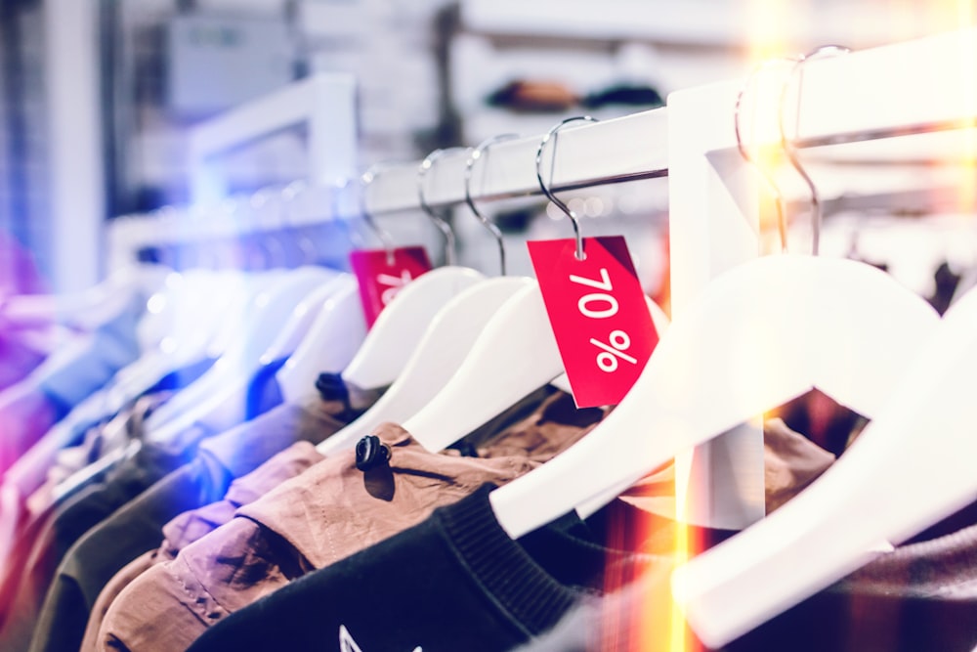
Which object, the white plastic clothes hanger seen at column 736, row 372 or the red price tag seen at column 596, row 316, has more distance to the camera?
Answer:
the red price tag
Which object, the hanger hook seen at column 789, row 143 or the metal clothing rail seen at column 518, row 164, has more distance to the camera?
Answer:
the metal clothing rail
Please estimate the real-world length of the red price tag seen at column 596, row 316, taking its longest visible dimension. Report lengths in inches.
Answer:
around 4.1 inches
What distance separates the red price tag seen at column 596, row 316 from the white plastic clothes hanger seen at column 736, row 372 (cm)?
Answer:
Estimated: 16.3 centimeters.
